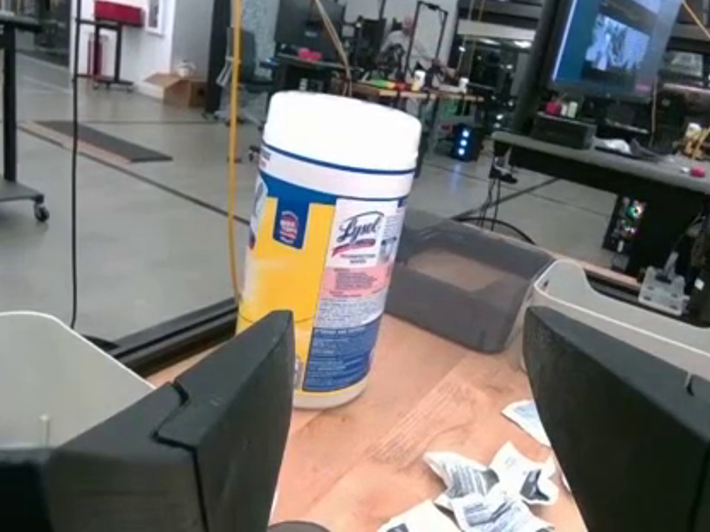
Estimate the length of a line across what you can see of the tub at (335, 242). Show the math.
Physical span ≈ 10.2 cm
Edges: (247, 238), (393, 267)
Apparent span = √((393 − 247)² + (267 − 238)²) = 149 px
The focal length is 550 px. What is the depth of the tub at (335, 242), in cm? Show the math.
Distance = focal length × physical span ÷ apparent span = 550 × 10.2 ÷ 149 = 37.7 cm
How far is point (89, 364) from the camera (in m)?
0.28
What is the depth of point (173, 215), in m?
3.06
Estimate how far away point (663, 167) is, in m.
1.08
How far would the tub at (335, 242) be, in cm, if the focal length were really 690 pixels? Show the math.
Distance = focal length × physical span ÷ apparent span = 690 × 10.2 ÷ 149 = 47.2 cm
